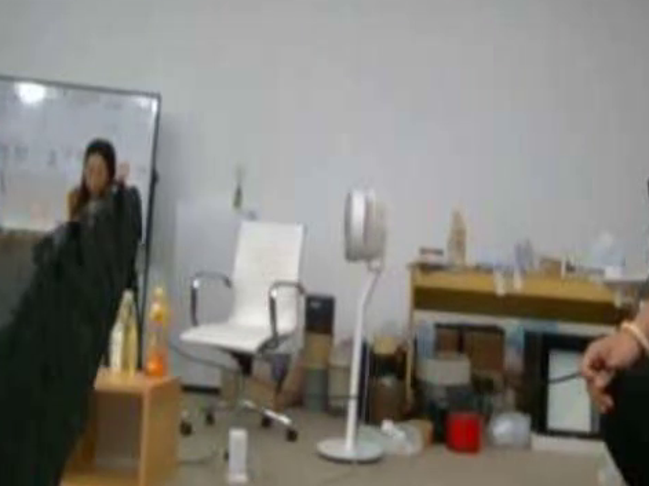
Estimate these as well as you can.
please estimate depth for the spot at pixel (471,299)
~169.9 inches
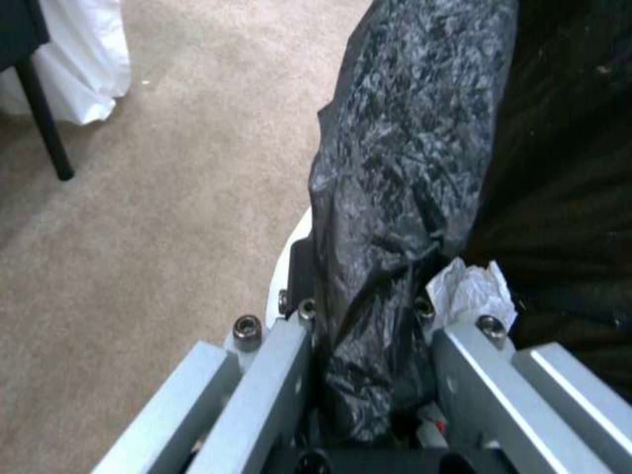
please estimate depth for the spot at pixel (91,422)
~16.2 inches
